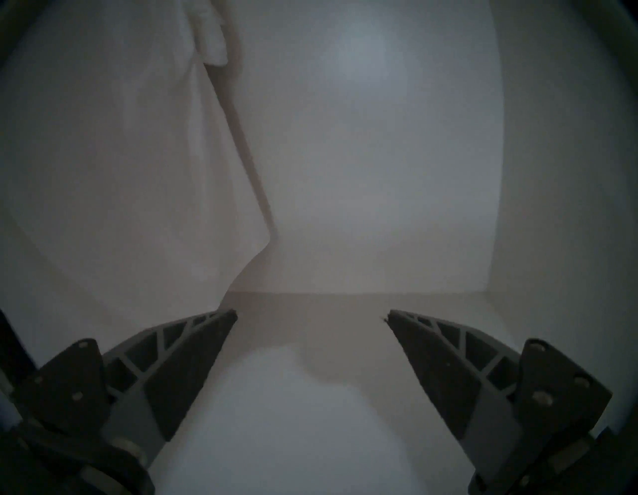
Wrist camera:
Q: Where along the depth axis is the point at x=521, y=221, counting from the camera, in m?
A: 0.35 m or so.
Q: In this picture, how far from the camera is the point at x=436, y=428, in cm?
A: It's about 28 cm away.
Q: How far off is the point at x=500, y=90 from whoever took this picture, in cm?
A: Somewhere near 35 cm.
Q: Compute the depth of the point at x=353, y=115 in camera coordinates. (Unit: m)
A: About 0.42 m from the camera.
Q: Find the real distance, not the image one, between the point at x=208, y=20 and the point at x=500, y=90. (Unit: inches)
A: approx 20 in
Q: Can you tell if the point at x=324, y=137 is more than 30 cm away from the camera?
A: Yes
